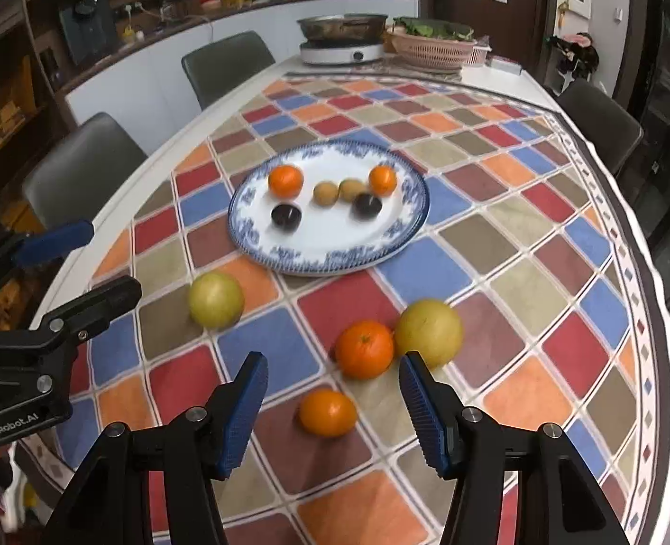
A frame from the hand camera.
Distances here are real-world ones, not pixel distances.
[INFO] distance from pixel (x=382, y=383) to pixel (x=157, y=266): 26.5 cm.
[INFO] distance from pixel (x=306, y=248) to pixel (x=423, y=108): 38.0 cm.
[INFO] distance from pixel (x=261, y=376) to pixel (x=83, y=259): 40.4 cm.
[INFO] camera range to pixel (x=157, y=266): 28.7 cm.
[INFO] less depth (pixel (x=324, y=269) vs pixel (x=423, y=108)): Pixel (x=324, y=269).
